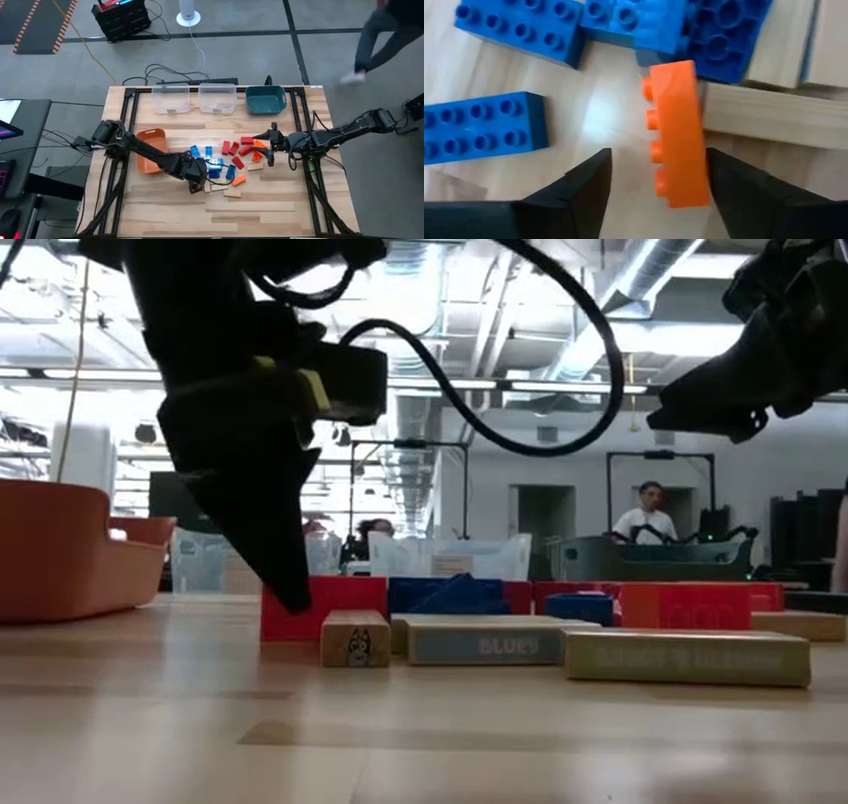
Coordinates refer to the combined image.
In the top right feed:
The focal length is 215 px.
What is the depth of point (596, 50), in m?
0.128
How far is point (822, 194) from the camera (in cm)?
12.0
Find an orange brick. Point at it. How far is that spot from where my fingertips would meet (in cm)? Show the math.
Where the fingertips would meet: pixel (657, 158), depth: about 11.0 cm
Orange brick: pixel (679, 133), depth: about 9.1 cm
Ahead = object depth - fingertip depth = 9.1 - 11.0 = -1.9 cm
Right of the fingertips: about 0.7 cm
Down from the fingertips: about -1.4 cm
Straight-line distance = sqrt(ahead^2 + right^2 + down^2) = sqrt((-1.9)^2 + 0.7^2 + (-1.4)^2) = 2.5 cm
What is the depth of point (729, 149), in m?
0.123
